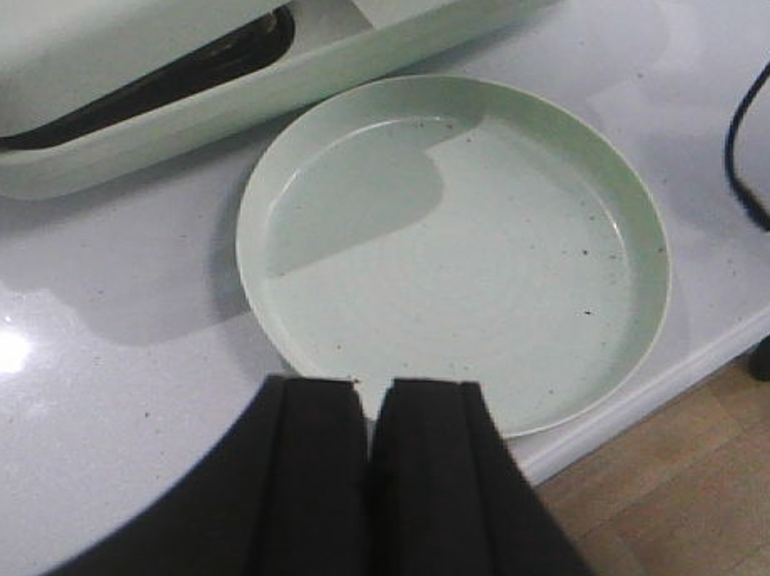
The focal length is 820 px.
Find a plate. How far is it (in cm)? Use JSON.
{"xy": [441, 226], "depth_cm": 37.0}
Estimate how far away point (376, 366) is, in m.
0.330
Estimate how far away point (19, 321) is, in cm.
33.7
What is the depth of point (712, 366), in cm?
34.8
